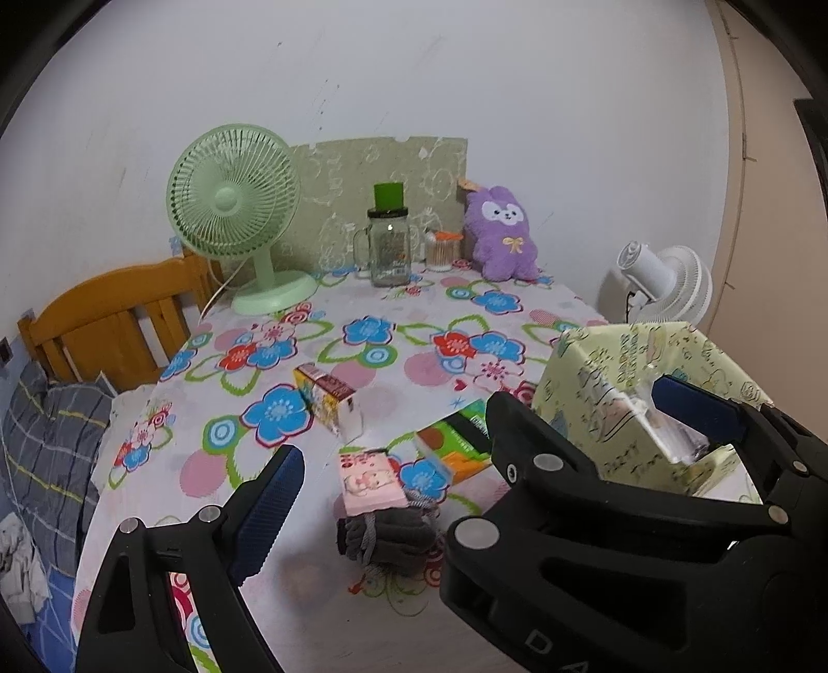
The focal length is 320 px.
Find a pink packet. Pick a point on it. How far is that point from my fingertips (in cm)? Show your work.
Where the fingertips would meet: at (416, 444), depth ~ 13.1 cm
Pink packet: at (372, 487), depth ~ 19.9 cm
Forward = object depth - fingertip depth = 19.9 - 13.1 = 6.8 cm
Right of the fingertips ~ -3.0 cm
Down from the fingertips ~ 4.9 cm
Total distance = sqrt(forward**2 + right**2 + down**2) = sqrt(6.8**2 + (-3.0)**2 + 4.9**2) = 8.9 cm
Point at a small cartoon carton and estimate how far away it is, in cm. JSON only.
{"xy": [585, 372], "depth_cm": 20.4}
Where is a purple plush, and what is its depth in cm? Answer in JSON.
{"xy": [496, 218], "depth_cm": 56.2}
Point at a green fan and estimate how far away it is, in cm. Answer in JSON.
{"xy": [234, 185], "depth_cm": 33.4}
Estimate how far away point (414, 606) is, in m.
0.159
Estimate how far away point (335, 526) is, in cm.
20.8
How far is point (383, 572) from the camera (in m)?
0.179
